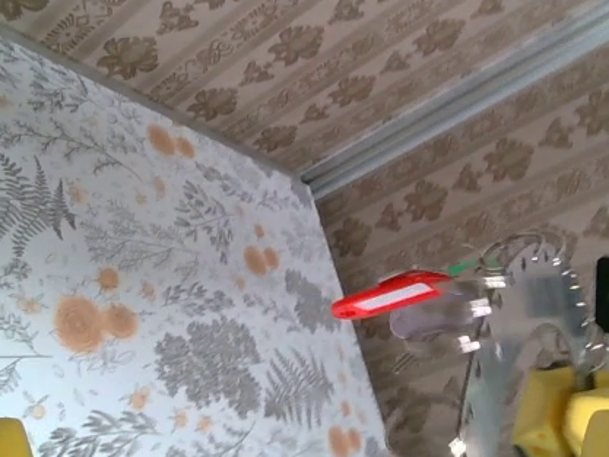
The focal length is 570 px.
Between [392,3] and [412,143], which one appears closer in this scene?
[392,3]

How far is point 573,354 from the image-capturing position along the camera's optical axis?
8.71 inches

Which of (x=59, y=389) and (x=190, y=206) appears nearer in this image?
(x=59, y=389)

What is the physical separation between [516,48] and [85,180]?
0.63 m

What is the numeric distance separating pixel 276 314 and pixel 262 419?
0.14 metres

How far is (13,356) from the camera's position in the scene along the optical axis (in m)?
0.38

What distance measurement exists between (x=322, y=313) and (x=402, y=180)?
26.9cm

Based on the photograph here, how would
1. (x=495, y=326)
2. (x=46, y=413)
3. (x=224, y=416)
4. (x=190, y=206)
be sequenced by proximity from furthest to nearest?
1. (x=190, y=206)
2. (x=224, y=416)
3. (x=46, y=413)
4. (x=495, y=326)

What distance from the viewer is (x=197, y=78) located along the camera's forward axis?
2.261ft

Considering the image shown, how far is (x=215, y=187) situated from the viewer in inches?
27.54

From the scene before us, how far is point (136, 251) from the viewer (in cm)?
53.2

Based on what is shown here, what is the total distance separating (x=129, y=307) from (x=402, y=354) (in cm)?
48.6

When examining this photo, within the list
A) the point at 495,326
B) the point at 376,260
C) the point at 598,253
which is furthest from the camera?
the point at 376,260

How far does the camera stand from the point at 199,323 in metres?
0.56

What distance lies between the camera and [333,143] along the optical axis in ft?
3.03

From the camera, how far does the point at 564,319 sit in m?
0.20

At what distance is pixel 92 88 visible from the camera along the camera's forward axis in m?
0.58

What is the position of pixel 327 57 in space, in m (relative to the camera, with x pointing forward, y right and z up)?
(0.724, 0.029, 0.217)

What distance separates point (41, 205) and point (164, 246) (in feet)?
0.45

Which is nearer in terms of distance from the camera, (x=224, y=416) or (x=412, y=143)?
(x=224, y=416)

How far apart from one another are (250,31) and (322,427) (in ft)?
1.52

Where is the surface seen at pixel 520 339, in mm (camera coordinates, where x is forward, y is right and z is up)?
(165, 63, -32)

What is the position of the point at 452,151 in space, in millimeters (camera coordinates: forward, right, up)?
(882, 227, 119)
